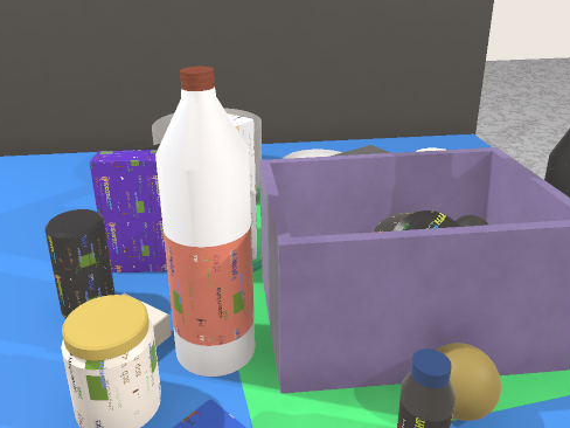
From the camera's point of view, which is nearer: the ball at (472, 381) or the spot at pixel (131, 253)?
the ball at (472, 381)

which of the spot at pixel (263, 313) and the jar at (111, 365) does the camera see from farther away
the spot at pixel (263, 313)

How far back from the lens is the bottle at (425, 413)?
around 44.2cm

What's the depth of the can at (80, 257) in this frame?
around 59.3cm

Is the gap between the camera and the spot at pixel (403, 368) smaller than 100cm? True or false?
true

What's the depth to the spot at pixel (202, 118)?
around 45.6cm

